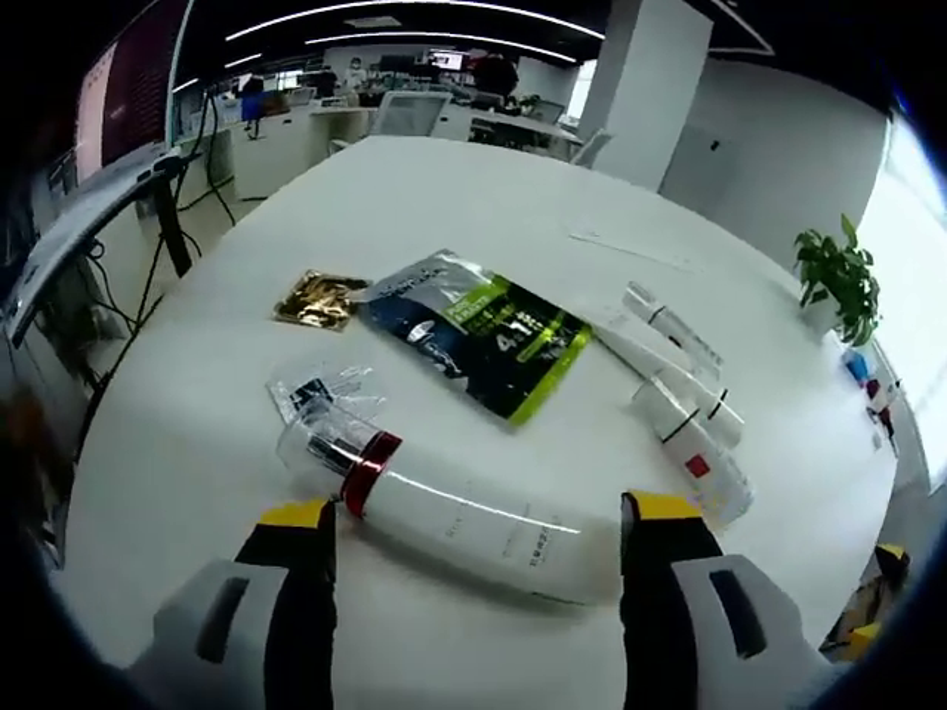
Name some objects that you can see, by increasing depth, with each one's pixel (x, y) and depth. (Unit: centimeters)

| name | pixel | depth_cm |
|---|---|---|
| white cosmetic bottle | [431, 503] | 10.8 |
| white cosmetic bottle | [722, 490] | 14.4 |
| clear plastic packet | [295, 385] | 17.1 |
| clear plastic packet | [508, 346] | 21.7 |
| white cosmetic bottle | [645, 349] | 22.0 |
| gold foil packet | [318, 299] | 22.3 |
| white cosmetic bottle | [637, 298] | 26.2 |
| mesh office chair | [398, 113] | 115.8 |
| mesh office chair | [586, 156] | 146.8 |
| mesh office chair | [484, 98] | 257.6 |
| mesh office chair | [543, 111] | 267.7 |

